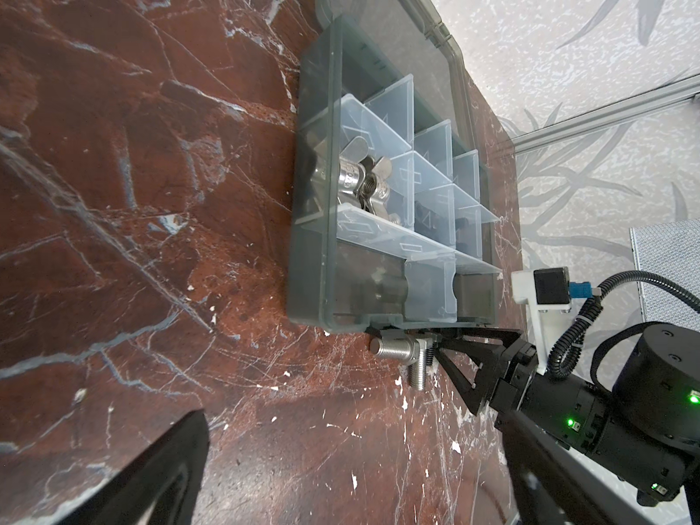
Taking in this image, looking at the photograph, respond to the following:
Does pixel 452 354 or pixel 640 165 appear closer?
pixel 452 354

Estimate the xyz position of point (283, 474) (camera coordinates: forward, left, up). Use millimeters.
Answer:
(189, 42, -126)

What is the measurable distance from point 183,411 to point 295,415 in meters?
0.07

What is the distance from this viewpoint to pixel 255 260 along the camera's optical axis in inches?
7.43

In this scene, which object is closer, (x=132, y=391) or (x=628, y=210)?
(x=132, y=391)

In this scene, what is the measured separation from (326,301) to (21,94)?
15.0 cm

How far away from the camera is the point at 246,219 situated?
0.19 metres

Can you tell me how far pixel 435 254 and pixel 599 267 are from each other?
0.60 m

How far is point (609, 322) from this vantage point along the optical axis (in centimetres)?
61.5

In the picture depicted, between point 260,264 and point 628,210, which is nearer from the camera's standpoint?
point 260,264

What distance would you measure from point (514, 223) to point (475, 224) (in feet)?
1.39

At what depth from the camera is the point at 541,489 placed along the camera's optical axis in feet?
0.26

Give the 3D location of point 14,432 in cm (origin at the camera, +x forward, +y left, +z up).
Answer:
(11.2, 12.3, -5.9)

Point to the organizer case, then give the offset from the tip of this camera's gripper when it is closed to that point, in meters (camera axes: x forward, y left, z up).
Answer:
(309, 236), offset (0.089, 0.026, 0.065)

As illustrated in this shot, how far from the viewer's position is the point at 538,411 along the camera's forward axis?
0.856ft

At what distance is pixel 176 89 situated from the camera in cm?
16.3

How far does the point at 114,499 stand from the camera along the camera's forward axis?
63 millimetres

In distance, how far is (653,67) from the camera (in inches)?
21.49
